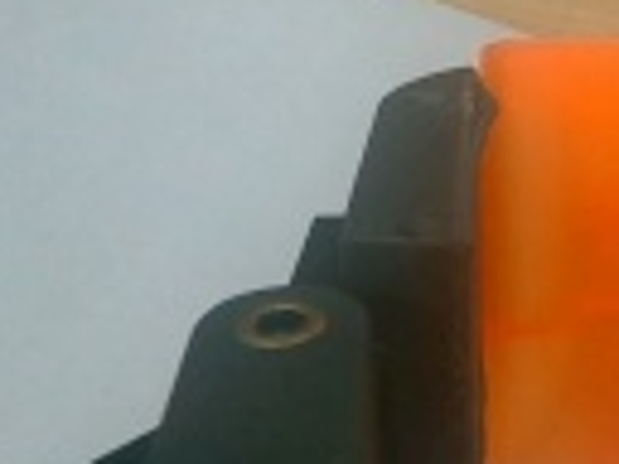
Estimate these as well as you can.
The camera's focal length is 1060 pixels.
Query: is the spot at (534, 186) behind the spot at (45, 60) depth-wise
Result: No.
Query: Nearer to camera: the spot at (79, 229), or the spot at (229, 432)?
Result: The spot at (229, 432).
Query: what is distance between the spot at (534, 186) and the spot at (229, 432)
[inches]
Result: 1.6 inches.
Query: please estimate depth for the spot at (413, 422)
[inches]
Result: 3.2 inches.
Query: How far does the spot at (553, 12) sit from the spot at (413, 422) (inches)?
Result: 11.3 inches.
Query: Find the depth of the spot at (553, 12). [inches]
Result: 13.6 inches.
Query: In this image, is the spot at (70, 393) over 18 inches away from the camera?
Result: No.
